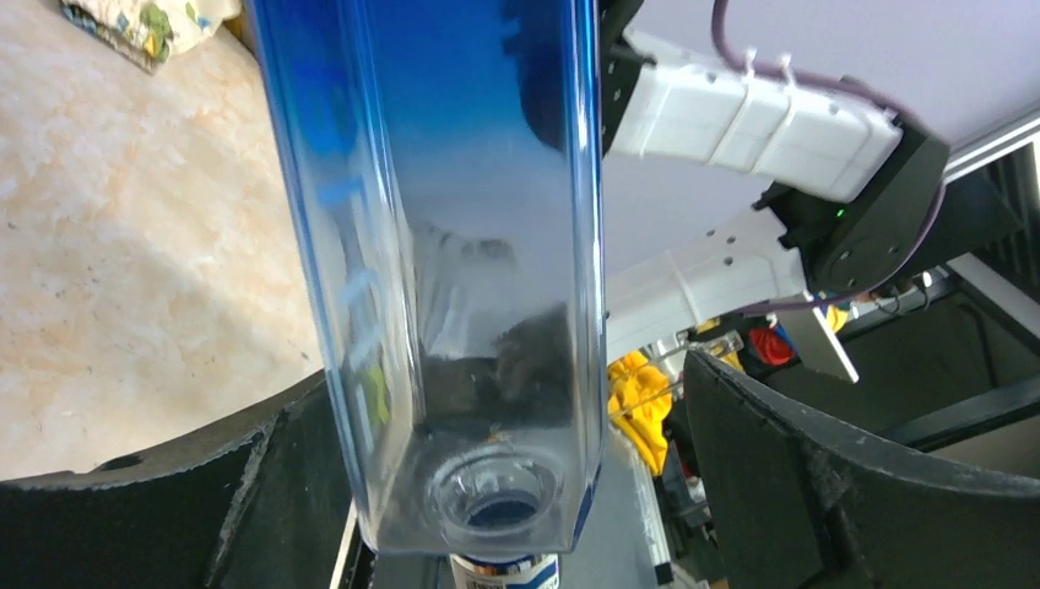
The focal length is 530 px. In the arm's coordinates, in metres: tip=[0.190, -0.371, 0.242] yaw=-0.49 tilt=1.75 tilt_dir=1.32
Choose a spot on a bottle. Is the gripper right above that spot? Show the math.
Bottle: at (431, 95)
Where the gripper would land: below the picture
Error right in the picture ≈ -0.072 m
Error up in the picture ≈ -0.029 m, after correcting for the viewing angle (in raw pixels, the point is above the landing spot)
Picture right, in the arm's axes = (cos(yaw), sin(yaw)) = (cos(-0.49), sin(-0.49)) = (0.882, -0.471)
Picture up, in the arm's axes = (-sin(yaw), cos(yaw)) = (0.471, 0.882)
Move = error right × picture right + error up × picture up = -0.072 × (0.882, -0.471) + (-0.029) × (0.471, 0.882) = (-0.077, 0.008) m
Target = tip + move = (0.190, -0.371) + (-0.077, 0.008) = (0.113, -0.363) m
Distance to move = √((-0.077)² + 0.008²) = 0.077 m
Lined up (within 0.02 m)? 0.077 ≥ 0.02, so no
